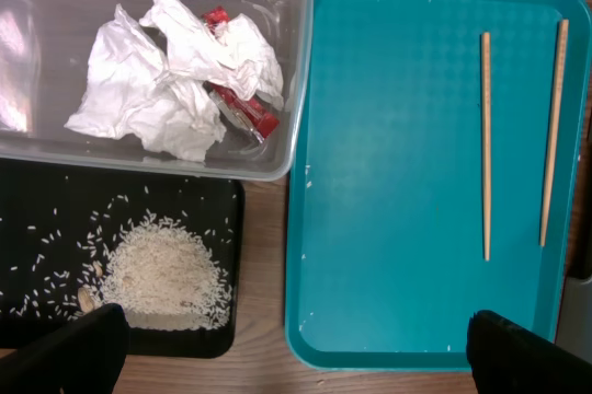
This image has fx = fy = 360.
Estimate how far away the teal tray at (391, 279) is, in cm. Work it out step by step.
True size ≈ 30.4 cm
Opposite edges: (290, 176), (572, 190)
Size in pixels = √((572 - 290)² + (190 - 176)²) = 282 px
Distance from the camera = focal length × true size / size in pixels = 360 × 30.4 / 282 = 38.8 cm
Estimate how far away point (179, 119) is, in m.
0.34
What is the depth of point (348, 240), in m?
0.38
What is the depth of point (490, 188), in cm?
38.6
